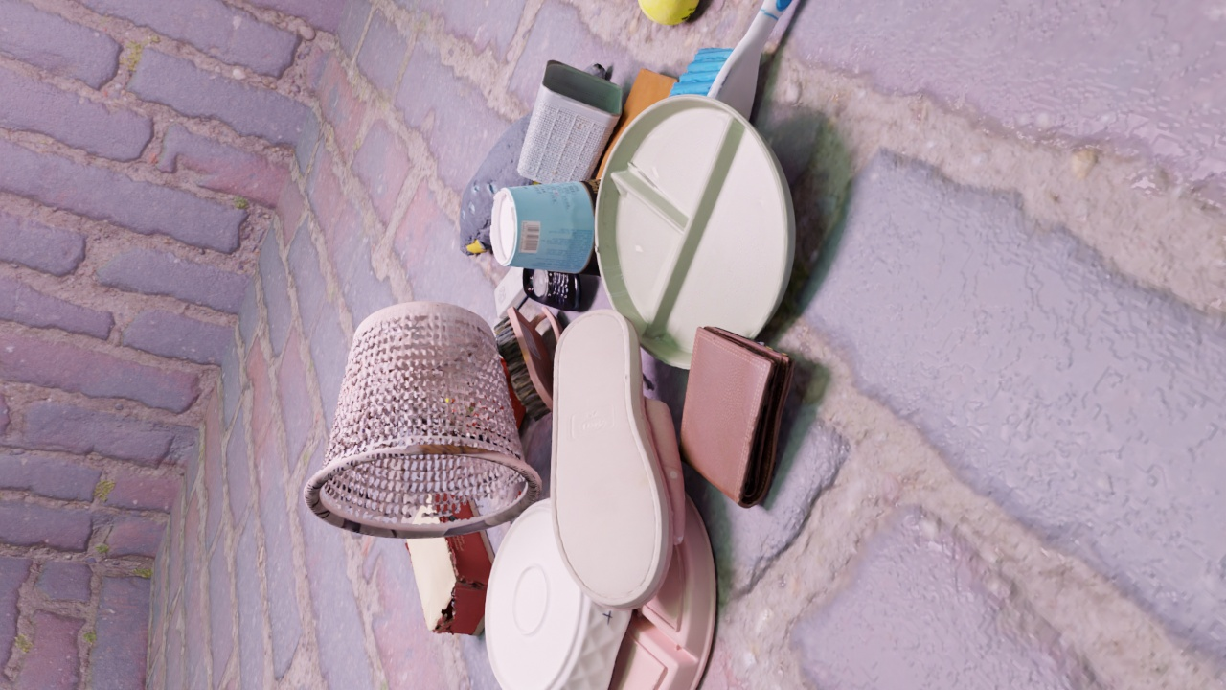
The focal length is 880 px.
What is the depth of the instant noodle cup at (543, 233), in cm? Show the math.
Opposite edges: (490, 228), (594, 228)
Real span ~ 10.8 cm
Span in pixels = 594 - 490 = 104 px
Depth = focal length * real span / span in pixels = 880 * 10.8 / 104 = 91.4 cm
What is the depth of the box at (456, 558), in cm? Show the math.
Opposite edges: (438, 494), (473, 636)
Real span ~ 17.1 cm
Span in pixels = sqrt((473 - 438)**2 + (636 - 494)**2) = 146 px
Depth = focal length * real span / span in pixels = 880 * 17.1 / 146 = 103.1 cm
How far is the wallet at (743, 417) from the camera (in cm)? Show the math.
Opposite edges: (750, 339), (721, 492)
Real span ~ 12.3 cm
Span in pixels = sqrt((750 - 721)**2 + (492 - 339)**2) = 156 px
Depth = focal length * real span / span in pixels = 880 * 12.3 / 156 = 69.4 cm
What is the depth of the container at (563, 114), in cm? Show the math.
Opposite edges: (585, 70), (549, 183)
Real span ~ 13.2 cm
Span in pixels = sqrt((585 - 549)**2 + (183 - 70)**2) = 119 px
Depth = focal length * real span / span in pixels = 880 * 13.2 / 119 = 97.6 cm
